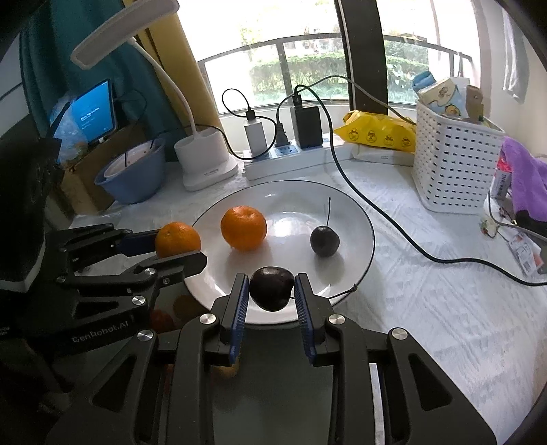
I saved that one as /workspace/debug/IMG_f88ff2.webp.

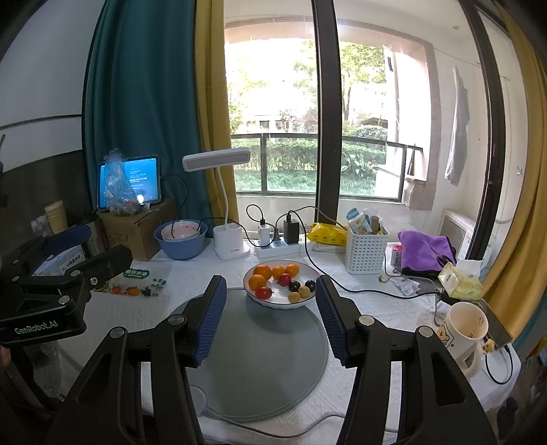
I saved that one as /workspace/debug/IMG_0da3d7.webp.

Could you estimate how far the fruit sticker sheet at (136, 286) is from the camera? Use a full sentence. The z-distance from the camera to the fruit sticker sheet at (136, 286) is 446 mm.
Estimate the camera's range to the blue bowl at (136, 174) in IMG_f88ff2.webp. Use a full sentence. The depth of the blue bowl at (136, 174) in IMG_f88ff2.webp is 297 mm.
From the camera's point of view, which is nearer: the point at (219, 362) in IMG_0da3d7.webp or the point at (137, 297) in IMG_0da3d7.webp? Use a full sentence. For the point at (219, 362) in IMG_0da3d7.webp versus the point at (137, 297) in IMG_0da3d7.webp, closer to the camera is the point at (219, 362) in IMG_0da3d7.webp.
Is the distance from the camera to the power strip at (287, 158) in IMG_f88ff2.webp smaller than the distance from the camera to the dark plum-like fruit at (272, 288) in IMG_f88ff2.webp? no
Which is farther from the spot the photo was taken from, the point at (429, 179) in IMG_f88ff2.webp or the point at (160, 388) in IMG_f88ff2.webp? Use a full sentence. Of the point at (429, 179) in IMG_f88ff2.webp and the point at (160, 388) in IMG_f88ff2.webp, the one farther from the camera is the point at (429, 179) in IMG_f88ff2.webp.
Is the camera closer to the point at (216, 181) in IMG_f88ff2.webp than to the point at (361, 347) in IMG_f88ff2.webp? no
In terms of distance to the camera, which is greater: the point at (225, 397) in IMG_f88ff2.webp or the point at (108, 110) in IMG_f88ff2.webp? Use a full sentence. Looking at the point at (225, 397) in IMG_f88ff2.webp and the point at (108, 110) in IMG_f88ff2.webp, the one further back is the point at (108, 110) in IMG_f88ff2.webp.
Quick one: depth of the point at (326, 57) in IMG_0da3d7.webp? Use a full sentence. The camera sees the point at (326, 57) in IMG_0da3d7.webp at a depth of 484 mm.
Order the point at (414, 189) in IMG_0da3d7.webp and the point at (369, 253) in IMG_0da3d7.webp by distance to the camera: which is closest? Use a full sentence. The nearer to the camera, of the point at (414, 189) in IMG_0da3d7.webp and the point at (369, 253) in IMG_0da3d7.webp, is the point at (369, 253) in IMG_0da3d7.webp.
